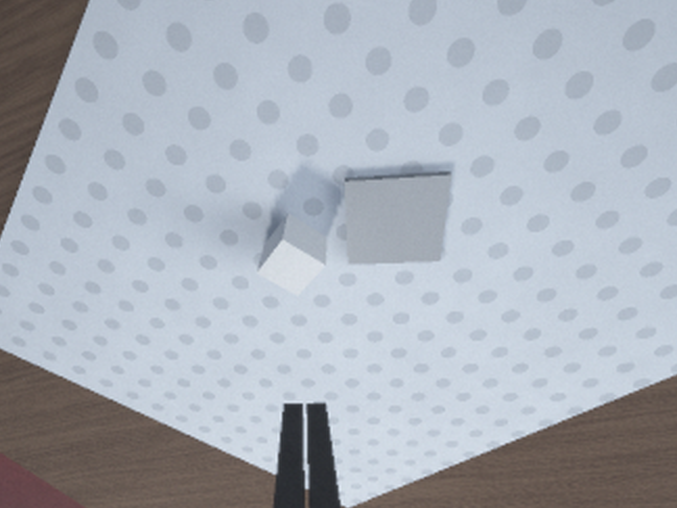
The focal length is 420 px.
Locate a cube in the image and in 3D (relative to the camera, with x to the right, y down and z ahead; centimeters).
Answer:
[293, 256], at (-2.5, 0.2, 21.8)

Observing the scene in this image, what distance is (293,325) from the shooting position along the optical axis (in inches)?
11.20

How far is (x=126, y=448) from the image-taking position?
1.275ft

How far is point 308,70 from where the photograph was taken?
0.19m

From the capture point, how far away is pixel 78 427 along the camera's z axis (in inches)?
14.51

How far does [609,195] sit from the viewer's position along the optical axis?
0.756 ft

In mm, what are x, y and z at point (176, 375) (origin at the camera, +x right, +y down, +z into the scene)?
(-133, 98, 318)

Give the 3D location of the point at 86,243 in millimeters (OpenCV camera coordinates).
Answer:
(-158, -6, 246)

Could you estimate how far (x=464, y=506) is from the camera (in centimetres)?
43.9

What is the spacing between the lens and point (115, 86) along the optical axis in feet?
0.64

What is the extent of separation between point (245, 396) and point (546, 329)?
22.9cm

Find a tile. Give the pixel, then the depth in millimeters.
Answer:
(395, 218), 232 millimeters

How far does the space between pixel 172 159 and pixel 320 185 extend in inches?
3.11

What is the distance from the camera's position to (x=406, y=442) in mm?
367
